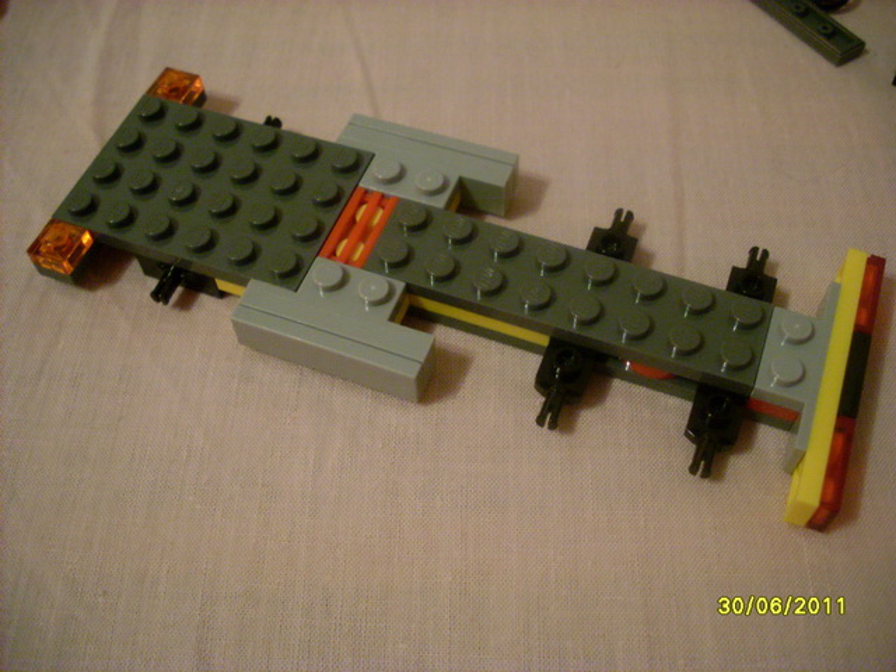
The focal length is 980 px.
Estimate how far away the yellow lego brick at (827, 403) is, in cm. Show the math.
Endpoints: (854, 250), (798, 525)
Actual size ≈ 4.3 cm
Apparent size = sqrt((854 - 798)^2 + (525 - 250)^2) = 281 px
Depth = focal length * actual size / apparent size = 980 * 4.3 / 281 = 15.0 cm
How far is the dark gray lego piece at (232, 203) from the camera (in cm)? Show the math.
Endpoints: (54, 217), (370, 155)
Actual size ≈ 5.7 cm
Apparent size = sqrt((370 - 54)^2 + (217 - 155)^2) = 322 px
Depth = focal length * actual size / apparent size = 980 * 5.7 / 322 = 17.3 cm
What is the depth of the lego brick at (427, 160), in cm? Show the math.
Endpoints: (337, 142), (514, 186)
Actual size ≈ 3.3 cm
Apparent size = sqrt((514 - 337)^2 + (186 - 142)^2) = 182 px
Depth = focal length * actual size / apparent size = 980 * 3.3 / 182 = 17.8 cm
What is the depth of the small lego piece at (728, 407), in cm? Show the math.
Endpoints: (765, 248), (699, 476)
Actual size ≈ 3.7 cm
Apparent size = sqrt((765 - 699)^2 + (476 - 248)^2) = 237 px
Depth = focal length * actual size / apparent size = 980 * 3.7 / 237 = 15.3 cm
